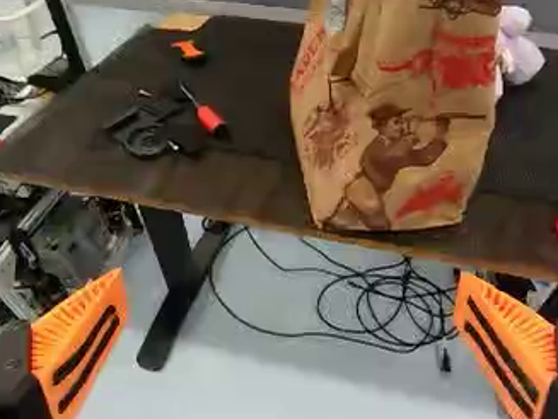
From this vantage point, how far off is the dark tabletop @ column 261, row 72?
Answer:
~764 millimeters
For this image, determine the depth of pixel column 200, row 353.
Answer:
~1059 millimeters
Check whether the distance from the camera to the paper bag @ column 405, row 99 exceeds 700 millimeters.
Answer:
no
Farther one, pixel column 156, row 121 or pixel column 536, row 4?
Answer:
pixel column 536, row 4
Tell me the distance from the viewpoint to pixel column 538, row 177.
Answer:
~546 millimeters
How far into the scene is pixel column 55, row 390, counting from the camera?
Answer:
~127 millimeters
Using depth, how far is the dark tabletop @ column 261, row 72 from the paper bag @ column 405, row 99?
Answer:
~466 millimeters
